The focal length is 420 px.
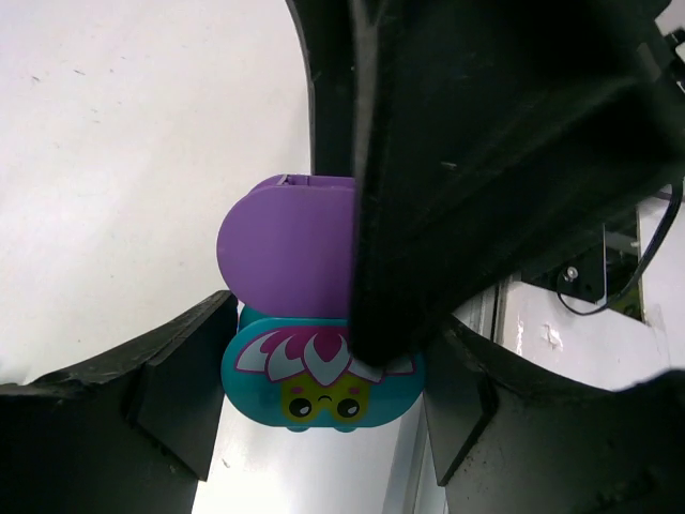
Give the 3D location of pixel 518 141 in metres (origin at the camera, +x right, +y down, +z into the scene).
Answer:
(0.034, -0.023, 0.081)

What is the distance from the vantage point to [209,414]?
4.69 inches

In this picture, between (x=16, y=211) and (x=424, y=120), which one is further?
(x=16, y=211)

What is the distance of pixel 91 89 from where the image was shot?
0.390m

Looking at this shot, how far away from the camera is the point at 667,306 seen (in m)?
0.374

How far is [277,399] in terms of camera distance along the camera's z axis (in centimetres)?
12.2

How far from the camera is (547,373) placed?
83mm

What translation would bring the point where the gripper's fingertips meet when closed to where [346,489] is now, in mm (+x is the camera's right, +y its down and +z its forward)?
(9, 136, 130)

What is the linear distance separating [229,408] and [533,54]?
28.0 cm

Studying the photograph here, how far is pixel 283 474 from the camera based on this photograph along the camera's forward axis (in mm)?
277

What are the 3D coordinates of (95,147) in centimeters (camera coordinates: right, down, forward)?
(-21.6, -9.9, 36.4)

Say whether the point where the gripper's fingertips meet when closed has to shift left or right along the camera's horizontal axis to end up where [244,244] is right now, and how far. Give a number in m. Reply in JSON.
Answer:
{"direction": "left", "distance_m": 0.021}

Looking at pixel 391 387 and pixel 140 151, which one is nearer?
pixel 391 387

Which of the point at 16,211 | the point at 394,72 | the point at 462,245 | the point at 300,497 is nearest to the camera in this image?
the point at 394,72

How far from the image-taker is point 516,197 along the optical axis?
0.290ft

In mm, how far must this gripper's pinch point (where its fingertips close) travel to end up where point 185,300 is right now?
203

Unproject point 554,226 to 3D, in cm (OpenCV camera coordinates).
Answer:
(4.5, -0.7, 8.9)

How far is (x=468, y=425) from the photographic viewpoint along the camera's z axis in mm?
85

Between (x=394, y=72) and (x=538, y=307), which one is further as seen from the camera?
(x=538, y=307)

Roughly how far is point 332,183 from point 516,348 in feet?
0.886

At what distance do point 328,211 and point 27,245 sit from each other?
0.313 meters

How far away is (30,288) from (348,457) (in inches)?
10.29

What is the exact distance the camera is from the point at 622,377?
0.335 meters

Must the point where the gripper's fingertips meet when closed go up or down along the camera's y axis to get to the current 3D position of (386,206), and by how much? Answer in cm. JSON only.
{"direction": "up", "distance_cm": 2.8}

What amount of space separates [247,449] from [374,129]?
0.863 feet

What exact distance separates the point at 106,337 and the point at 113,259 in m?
0.062

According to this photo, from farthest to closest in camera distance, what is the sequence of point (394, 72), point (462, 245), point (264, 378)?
point (264, 378) → point (462, 245) → point (394, 72)
